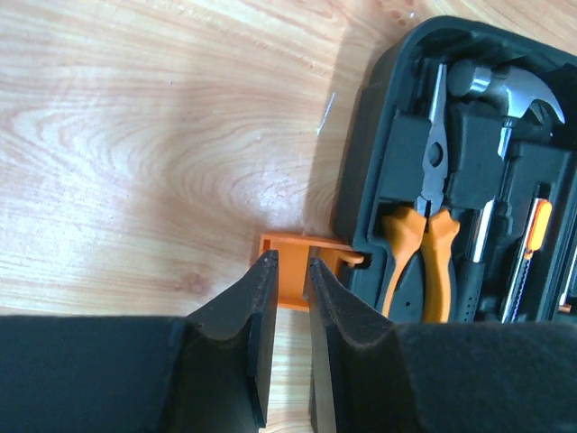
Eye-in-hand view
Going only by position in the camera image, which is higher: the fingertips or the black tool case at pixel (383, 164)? the black tool case at pixel (383, 164)
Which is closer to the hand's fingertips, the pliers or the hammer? pliers
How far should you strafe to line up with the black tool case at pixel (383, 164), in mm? 39 to the right
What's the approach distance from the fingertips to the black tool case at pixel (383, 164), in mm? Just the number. 35
